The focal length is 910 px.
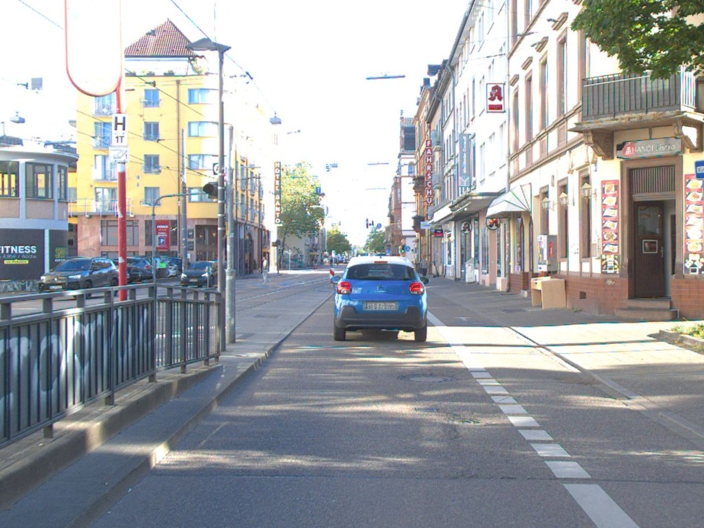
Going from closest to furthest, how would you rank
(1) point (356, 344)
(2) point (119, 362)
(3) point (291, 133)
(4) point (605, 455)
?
(4) point (605, 455)
(2) point (119, 362)
(1) point (356, 344)
(3) point (291, 133)

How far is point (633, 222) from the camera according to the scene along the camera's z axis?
20870 mm

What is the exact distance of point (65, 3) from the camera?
345 inches

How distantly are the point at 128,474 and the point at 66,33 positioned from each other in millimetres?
4542

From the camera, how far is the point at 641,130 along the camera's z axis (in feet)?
67.1

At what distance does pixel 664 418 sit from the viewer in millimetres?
9075

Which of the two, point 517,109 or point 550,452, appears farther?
point 517,109

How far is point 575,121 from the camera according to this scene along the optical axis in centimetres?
2388

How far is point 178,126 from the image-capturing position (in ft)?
264

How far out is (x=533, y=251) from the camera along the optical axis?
99.2ft

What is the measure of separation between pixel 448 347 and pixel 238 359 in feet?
13.2

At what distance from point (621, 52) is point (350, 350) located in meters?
7.38

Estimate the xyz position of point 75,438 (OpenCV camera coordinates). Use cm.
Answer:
(-189, 114, 637)

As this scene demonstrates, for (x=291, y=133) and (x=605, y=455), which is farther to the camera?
(x=291, y=133)

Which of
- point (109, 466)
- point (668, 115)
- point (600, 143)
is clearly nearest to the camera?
point (109, 466)

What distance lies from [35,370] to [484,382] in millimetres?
6625

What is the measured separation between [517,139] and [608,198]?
13.5 metres

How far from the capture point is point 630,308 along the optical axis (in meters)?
20.6

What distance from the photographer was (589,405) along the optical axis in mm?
9840

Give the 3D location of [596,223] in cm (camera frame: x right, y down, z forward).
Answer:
(593, -94, 2185)

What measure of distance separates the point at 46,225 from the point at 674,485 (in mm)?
42690

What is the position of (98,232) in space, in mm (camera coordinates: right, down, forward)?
(-22163, -2642, 80883)

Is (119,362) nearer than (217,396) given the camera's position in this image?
Yes
